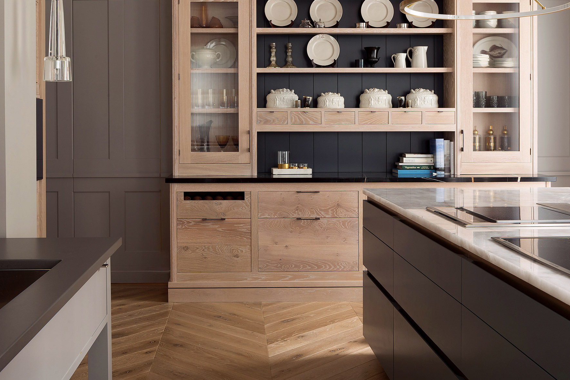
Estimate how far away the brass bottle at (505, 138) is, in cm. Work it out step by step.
Edge pixels: (503, 126), (505, 151)
Real size ~ 19.1 cm
Size in pixels = sqrt((505 - 503)**2 + (151 - 126)**2) = 25 px
Focal length ~ 470 px
Distance = focal length * real size / size in pixels = 470 * 19.1 / 25 = 359.1 cm
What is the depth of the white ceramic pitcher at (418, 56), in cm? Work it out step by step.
Edge pixels: (417, 46), (417, 67)
Real size ~ 16.7 cm
Size in pixels = 67 - 46 = 21 px
Distance = focal length * real size / size in pixels = 470 * 16.7 / 21 = 373.8 cm
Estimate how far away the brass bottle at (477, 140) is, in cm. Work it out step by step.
Edge pixels: (475, 125), (475, 151)
Real size ~ 19.4 cm
Size in pixels = 151 - 125 = 26 px
Distance = focal length * real size / size in pixels = 470 * 19.4 / 26 = 350.7 cm
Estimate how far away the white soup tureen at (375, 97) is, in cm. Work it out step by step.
Edge pixels: (359, 97), (391, 97)
Real size ~ 24.7 cm
Size in pixels = 391 - 359 = 32 px
Distance = focal length * real size / size in pixels = 470 * 24.7 / 32 = 362.8 cm
